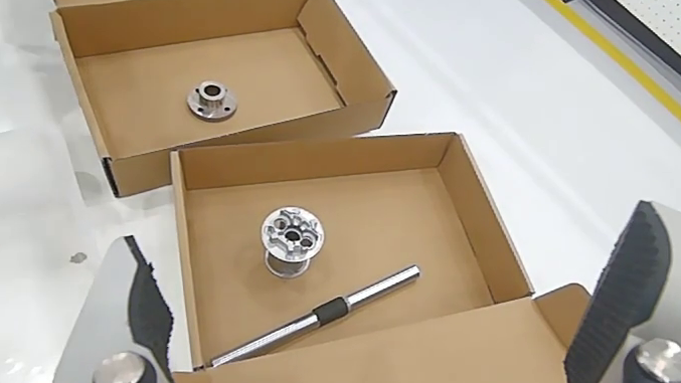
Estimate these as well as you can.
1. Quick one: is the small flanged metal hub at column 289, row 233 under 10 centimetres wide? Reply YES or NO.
YES
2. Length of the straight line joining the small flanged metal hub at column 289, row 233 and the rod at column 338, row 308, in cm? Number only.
8.4
